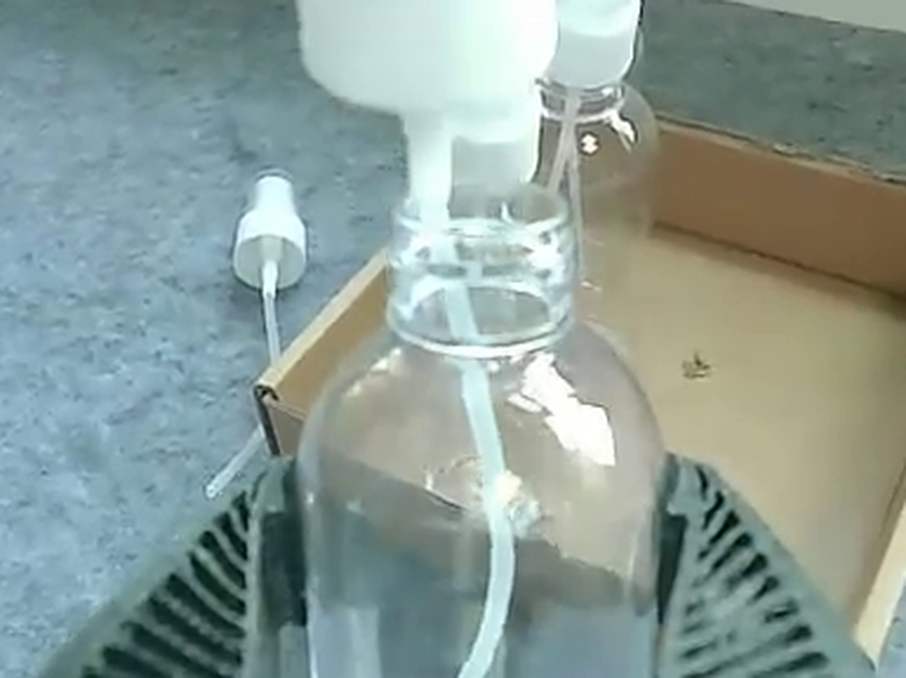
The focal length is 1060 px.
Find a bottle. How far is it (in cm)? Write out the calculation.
Pixel: (478, 472)
Opposite edges: (302, 516), (657, 516)
Size in the image = 657 - 302 = 355 px
Actual size ~ 3.8 cm
Depth = focal length * actual size / size in the image = 1060 * 3.8 / 355 = 11.3 cm
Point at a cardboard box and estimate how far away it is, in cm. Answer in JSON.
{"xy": [820, 295], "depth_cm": 33.3}
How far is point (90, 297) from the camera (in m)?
0.34
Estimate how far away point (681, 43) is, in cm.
45.5
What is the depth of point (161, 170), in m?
0.39
